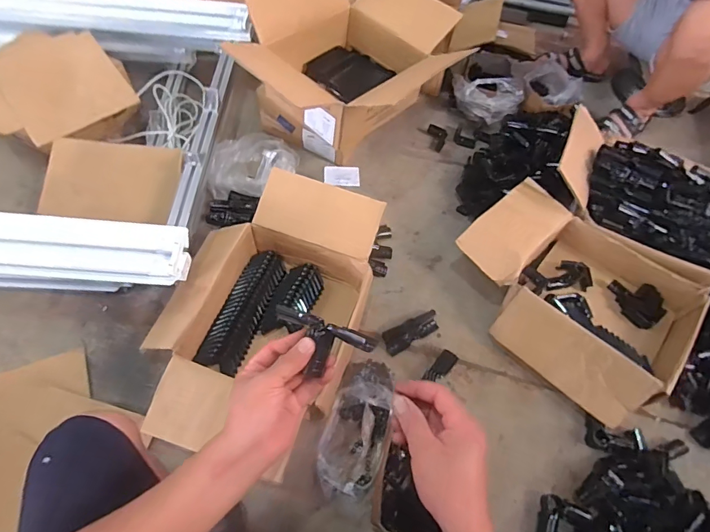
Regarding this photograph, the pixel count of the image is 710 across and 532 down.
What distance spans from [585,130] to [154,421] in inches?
43.11

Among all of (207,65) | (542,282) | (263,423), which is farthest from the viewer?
(207,65)

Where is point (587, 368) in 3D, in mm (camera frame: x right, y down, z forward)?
(465, 204, 855)

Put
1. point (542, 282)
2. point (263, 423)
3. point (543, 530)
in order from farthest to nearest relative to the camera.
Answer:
point (542, 282)
point (543, 530)
point (263, 423)

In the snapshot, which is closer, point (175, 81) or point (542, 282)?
point (542, 282)

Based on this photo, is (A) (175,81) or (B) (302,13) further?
(A) (175,81)

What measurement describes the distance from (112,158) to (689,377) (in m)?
1.38

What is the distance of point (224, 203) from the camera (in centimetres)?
108.2

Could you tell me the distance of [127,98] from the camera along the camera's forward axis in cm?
112.0

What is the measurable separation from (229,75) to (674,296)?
1.20 metres

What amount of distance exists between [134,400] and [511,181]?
1.00m

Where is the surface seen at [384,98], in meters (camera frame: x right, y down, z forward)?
(0.062, -0.350, 0.892)

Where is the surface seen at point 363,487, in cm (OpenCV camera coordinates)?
(1.6, 42.2, 81.4)

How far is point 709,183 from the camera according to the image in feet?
3.13

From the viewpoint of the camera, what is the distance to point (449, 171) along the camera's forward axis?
48.36 inches

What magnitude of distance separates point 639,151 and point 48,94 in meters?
1.42

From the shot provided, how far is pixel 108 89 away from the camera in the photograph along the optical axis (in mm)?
1094

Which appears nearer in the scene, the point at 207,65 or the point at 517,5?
the point at 207,65

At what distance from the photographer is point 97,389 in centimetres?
87.7

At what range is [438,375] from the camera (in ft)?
2.96

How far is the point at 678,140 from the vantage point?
135.2cm

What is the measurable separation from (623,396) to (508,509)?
314 millimetres

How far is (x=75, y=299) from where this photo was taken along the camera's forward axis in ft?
3.21
